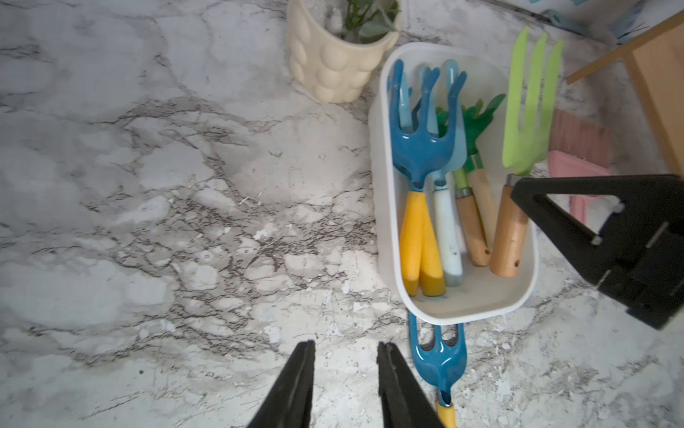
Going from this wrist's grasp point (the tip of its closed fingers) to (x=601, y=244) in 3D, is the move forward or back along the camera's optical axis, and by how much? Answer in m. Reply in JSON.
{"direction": "forward", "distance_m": 0.039}

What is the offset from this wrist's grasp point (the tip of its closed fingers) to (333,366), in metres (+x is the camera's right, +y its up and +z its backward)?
(-0.012, -0.090, -0.149)

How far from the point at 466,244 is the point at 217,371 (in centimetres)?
29.2

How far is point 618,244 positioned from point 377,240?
173 millimetres

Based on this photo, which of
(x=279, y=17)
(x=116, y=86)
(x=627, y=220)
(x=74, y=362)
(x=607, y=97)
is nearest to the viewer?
(x=627, y=220)

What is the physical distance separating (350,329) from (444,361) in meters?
0.114

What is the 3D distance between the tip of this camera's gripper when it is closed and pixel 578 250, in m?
0.152

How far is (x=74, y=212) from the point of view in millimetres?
197

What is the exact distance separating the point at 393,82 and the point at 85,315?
327mm

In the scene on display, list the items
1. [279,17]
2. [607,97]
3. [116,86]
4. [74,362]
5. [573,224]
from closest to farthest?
[573,224] → [74,362] → [116,86] → [279,17] → [607,97]

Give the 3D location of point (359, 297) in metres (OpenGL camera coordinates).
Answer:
(0.015, -0.080, -0.256)

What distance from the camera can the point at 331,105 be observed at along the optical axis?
265mm

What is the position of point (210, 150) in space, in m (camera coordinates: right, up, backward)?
(-0.129, 0.060, -0.228)

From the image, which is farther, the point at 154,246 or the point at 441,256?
the point at 441,256

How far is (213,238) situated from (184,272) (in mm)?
37

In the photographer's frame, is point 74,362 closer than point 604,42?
Yes

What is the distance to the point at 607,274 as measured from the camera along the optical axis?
13.1 centimetres

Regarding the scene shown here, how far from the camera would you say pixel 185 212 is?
0.218m

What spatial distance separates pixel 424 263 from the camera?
0.253 metres

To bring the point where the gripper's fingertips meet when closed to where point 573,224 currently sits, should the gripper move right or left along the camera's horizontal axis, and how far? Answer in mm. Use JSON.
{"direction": "right", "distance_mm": 146}

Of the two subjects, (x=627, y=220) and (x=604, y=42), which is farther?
(x=604, y=42)

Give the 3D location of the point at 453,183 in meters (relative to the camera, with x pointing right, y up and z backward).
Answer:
(0.130, 0.039, -0.288)

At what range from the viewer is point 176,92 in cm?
22.5

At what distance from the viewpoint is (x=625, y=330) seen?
36.7cm

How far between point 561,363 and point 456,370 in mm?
182

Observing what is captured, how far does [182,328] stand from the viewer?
0.693ft

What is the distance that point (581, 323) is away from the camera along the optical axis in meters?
0.342
